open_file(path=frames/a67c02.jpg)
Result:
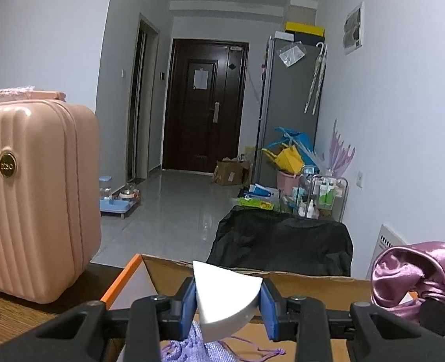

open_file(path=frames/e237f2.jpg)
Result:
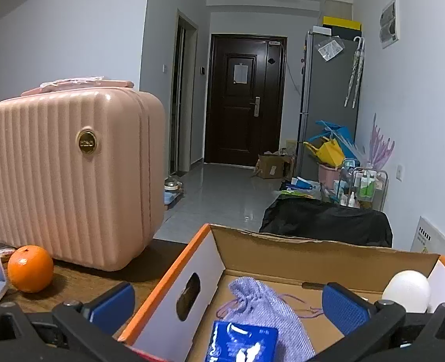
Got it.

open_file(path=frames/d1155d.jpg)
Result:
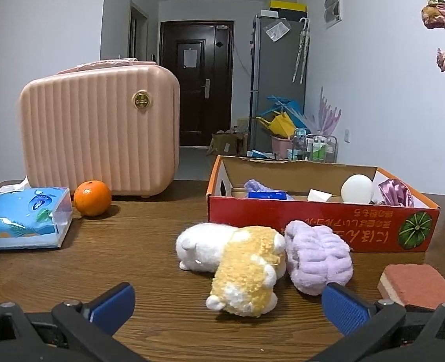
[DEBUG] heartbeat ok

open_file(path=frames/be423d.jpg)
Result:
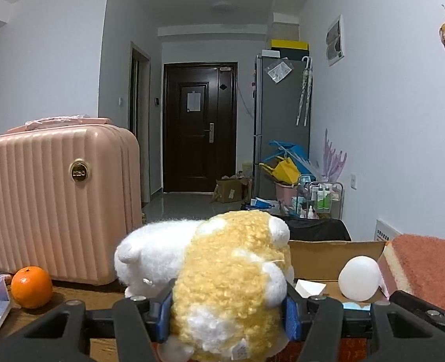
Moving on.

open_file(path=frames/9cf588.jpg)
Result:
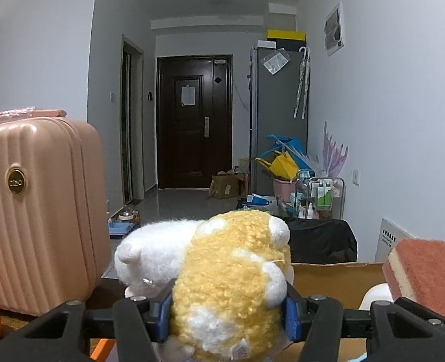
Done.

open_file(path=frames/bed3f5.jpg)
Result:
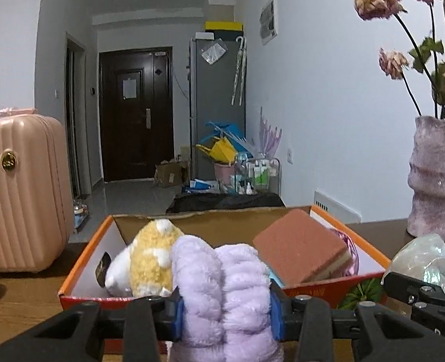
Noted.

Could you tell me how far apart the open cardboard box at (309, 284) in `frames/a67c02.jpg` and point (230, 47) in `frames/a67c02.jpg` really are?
About 4.59 m, straight-line.
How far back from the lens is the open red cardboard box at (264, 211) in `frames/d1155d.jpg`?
The depth is 0.35 m.
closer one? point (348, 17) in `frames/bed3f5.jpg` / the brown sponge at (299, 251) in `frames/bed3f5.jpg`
The brown sponge at (299, 251) in `frames/bed3f5.jpg` is closer.
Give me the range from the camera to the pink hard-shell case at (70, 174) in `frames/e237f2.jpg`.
The depth is 0.32 m.
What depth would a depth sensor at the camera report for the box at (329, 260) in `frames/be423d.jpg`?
Looks like 0.43 m.
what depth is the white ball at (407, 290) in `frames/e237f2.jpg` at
Roughly 0.27 m from the viewpoint.
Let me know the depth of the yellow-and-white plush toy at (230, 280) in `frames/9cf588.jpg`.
About 0.11 m.
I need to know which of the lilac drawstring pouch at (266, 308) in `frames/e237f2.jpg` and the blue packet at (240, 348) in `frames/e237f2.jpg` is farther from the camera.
The lilac drawstring pouch is the farther one.
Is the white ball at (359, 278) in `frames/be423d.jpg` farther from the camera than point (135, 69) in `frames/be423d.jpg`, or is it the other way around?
It's point (135, 69) in `frames/be423d.jpg`.
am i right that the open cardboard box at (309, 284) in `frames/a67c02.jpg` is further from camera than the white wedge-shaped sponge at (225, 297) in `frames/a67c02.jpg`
yes
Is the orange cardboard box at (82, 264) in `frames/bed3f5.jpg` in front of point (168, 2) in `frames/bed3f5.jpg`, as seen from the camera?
yes
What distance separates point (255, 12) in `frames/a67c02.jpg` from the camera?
Close to 3.89 m.
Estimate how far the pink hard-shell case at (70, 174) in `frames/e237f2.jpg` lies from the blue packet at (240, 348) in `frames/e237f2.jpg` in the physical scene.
Roughly 0.27 m.
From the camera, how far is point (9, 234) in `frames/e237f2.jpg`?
The depth is 0.37 m.
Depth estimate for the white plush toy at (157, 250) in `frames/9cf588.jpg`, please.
Estimated at 0.16 m.
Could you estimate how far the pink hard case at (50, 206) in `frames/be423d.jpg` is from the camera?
It's 0.37 m away.
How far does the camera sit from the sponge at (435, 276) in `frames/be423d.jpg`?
0.14 m or so.
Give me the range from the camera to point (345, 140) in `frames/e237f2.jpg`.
I'd estimate 2.22 m.
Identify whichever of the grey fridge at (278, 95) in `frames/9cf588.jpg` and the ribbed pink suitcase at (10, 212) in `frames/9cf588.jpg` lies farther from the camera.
Looks like the grey fridge.
